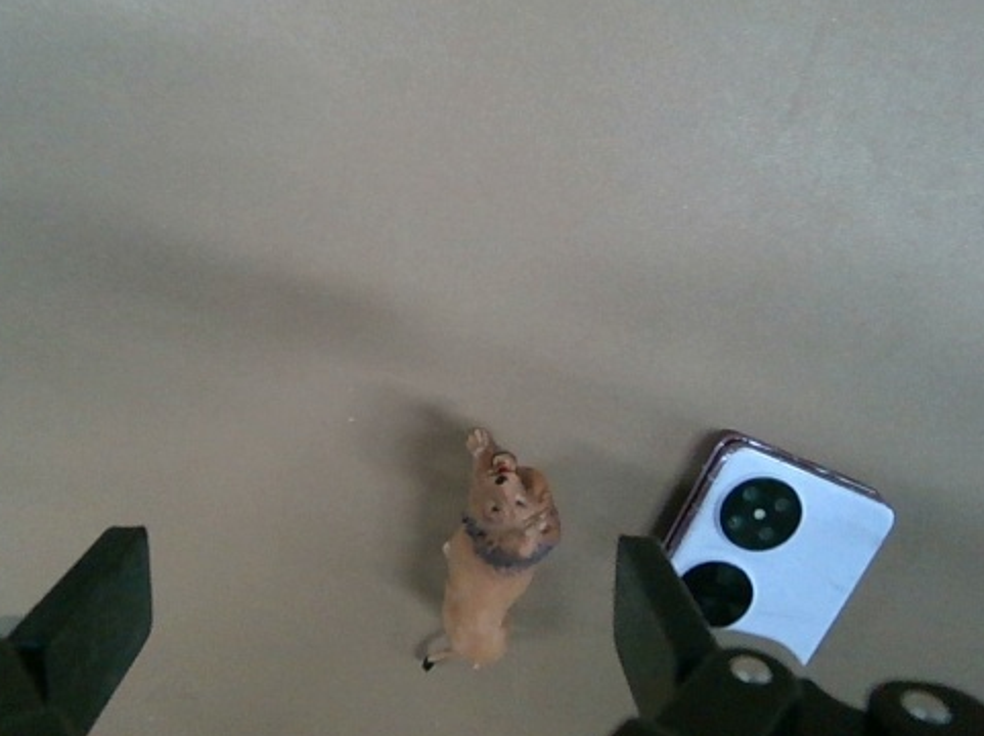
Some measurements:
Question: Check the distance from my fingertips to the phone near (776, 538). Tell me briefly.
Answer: I'd put it at 21 cm.

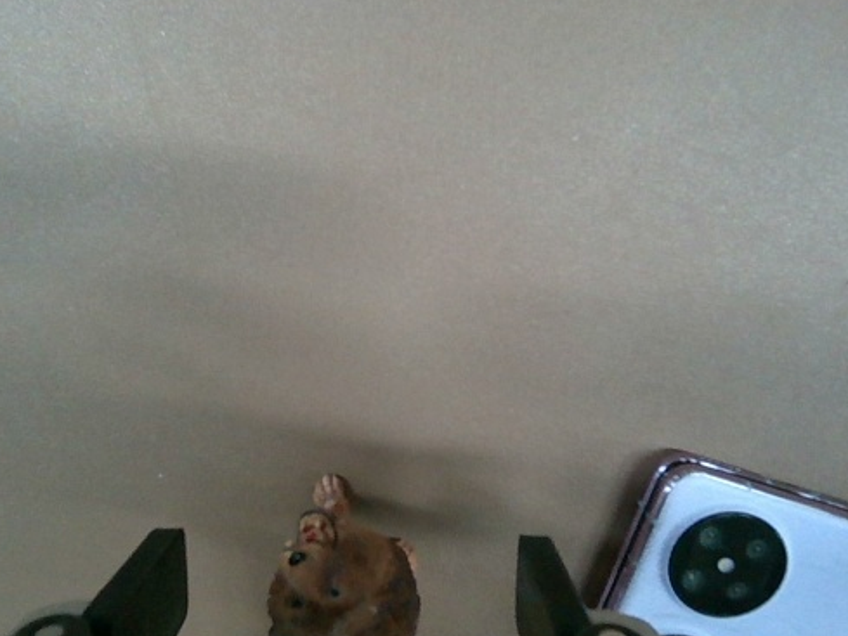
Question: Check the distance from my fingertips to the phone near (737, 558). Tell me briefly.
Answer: I'd put it at 10 cm.

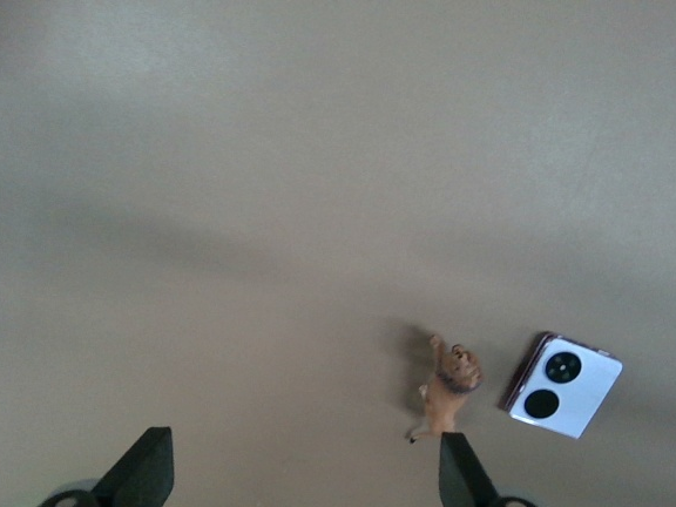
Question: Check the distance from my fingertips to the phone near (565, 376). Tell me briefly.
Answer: I'd put it at 32 cm.

